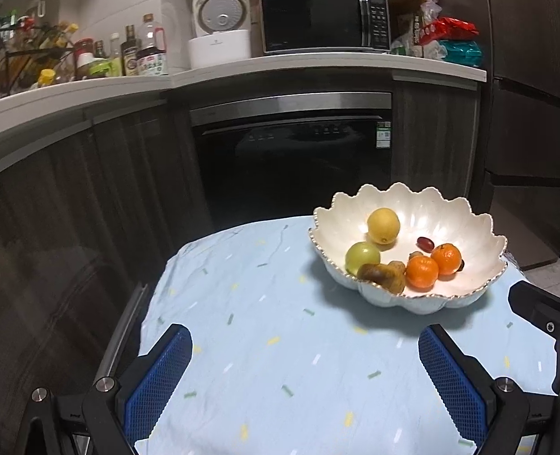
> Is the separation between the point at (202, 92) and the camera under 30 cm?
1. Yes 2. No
2.
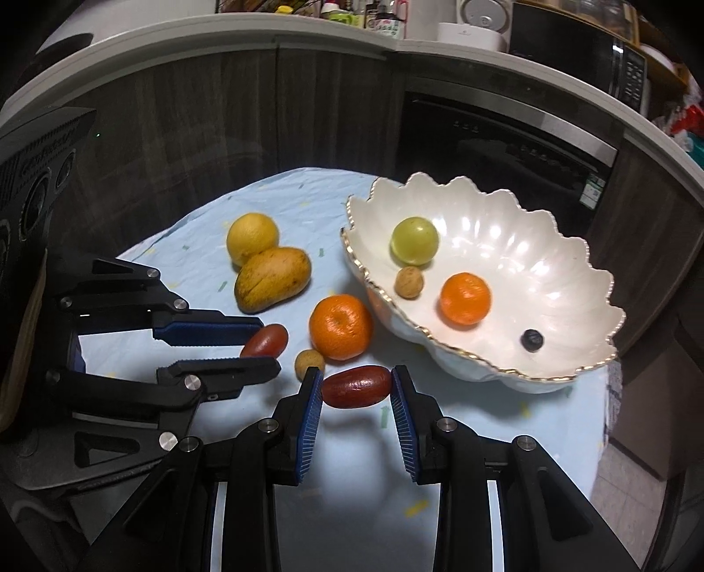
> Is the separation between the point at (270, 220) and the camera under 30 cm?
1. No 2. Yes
2.
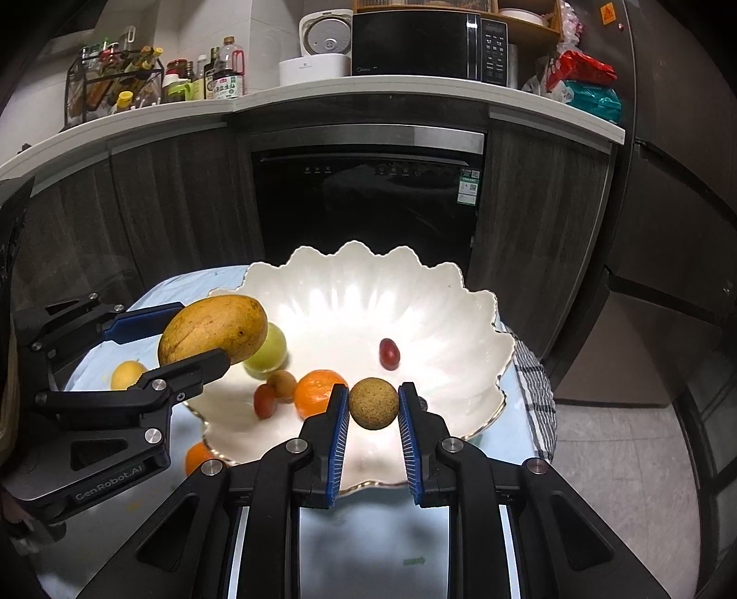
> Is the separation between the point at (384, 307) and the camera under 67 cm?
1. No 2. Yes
2.
